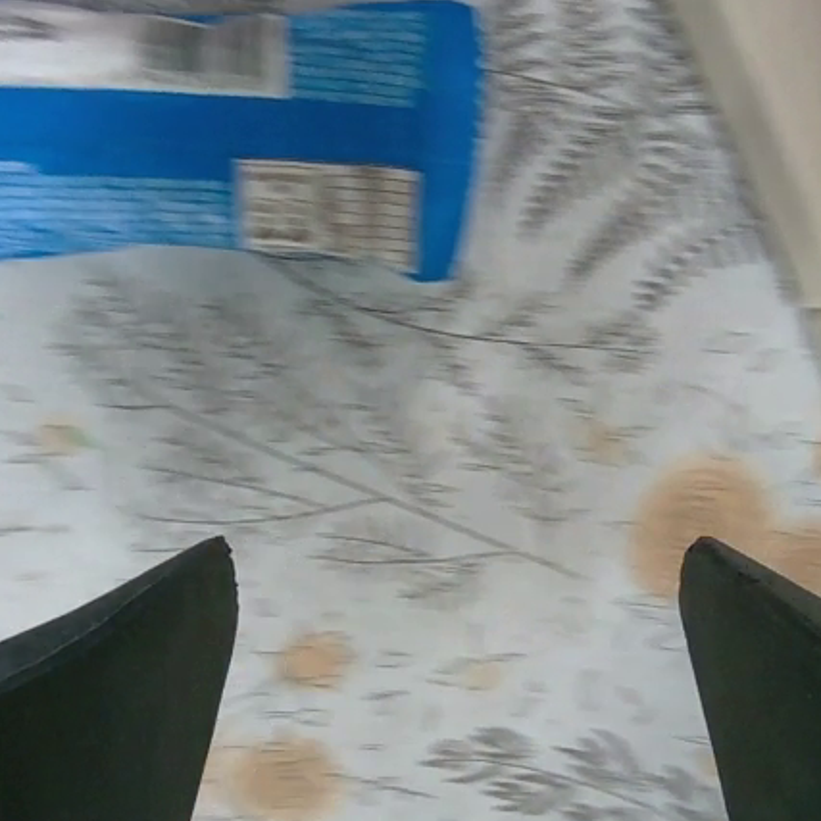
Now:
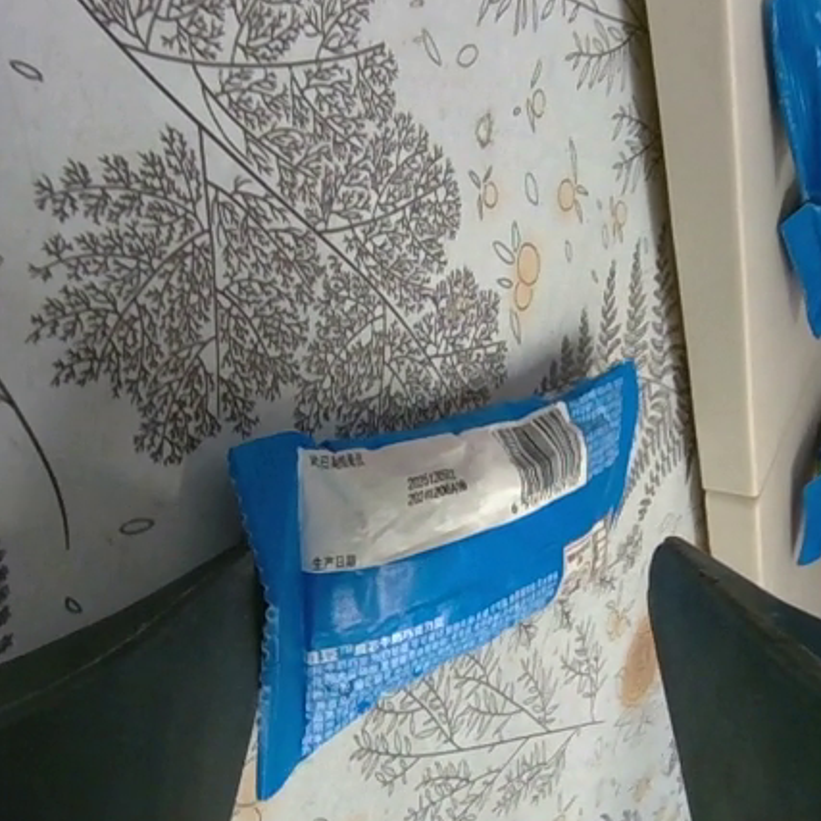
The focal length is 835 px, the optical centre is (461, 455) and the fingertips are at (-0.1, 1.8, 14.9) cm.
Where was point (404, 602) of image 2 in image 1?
out of view
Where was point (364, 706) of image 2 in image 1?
out of view
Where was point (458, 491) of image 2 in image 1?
[43, 40]
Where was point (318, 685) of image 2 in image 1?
out of view
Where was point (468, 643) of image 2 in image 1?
[87, 215]
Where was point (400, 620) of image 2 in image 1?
out of view
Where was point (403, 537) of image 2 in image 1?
out of view
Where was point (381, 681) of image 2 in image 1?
out of view
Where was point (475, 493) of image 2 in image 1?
[68, 48]
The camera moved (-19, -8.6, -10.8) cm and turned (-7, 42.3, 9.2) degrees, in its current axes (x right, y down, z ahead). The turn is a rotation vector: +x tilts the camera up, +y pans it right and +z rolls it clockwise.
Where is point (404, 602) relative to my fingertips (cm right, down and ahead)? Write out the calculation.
Same point in image 1: out of view, so can't triangulate
Depth by eye ≈ 15.9 cm
Right of the camera = (x − centre x) × depth ÷ focal length = (404 − 461) × 15.9 ÷ 835 = -1.1 cm
Down from the camera = (y − centre y) × depth ÷ focal length = (602 − 455) × 15.9 ÷ 835 = 2.8 cm
Offset = (right, down, depth) − fingertips = (-1.1, 2.8, 15.9) − (-0.1, 1.8, 14.9) = (-1.0, 1.0, 1.0) cm
If I closed now, would that point be between the fingertips? maybe
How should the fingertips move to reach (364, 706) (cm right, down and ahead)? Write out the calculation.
Same point in image 1: out of view, so can't triangulate
Depth by eye ≈ 16.4 cm
Right of the camera = (x − centre x) × depth ÷ focal length = (364 − 461) × 16.4 ÷ 835 = -1.9 cm
Down from the camera = (y − centre y) × depth ÷ focal length = (706 − 455) × 16.4 ÷ 835 = 4.9 cm
Offset = (right, down, depth) − fingertips = (-1.9, 4.9, 16.4) − (-0.1, 1.8, 14.9) = (-1.8, 3.1, 1.5) cm
If I closed now, would that point be between the fingertips? no
